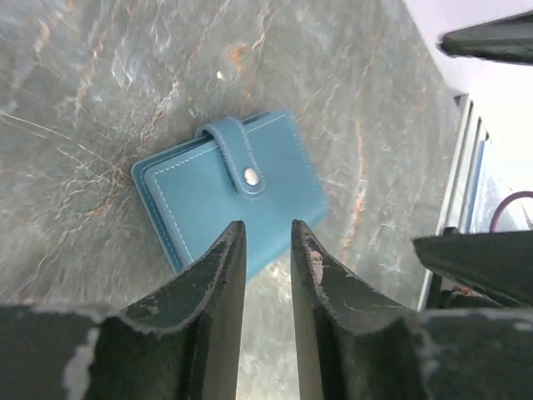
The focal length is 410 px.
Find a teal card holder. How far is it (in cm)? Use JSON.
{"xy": [236, 175], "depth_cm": 21.1}
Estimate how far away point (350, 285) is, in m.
0.09
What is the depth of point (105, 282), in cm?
17.8
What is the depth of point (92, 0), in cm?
19.2
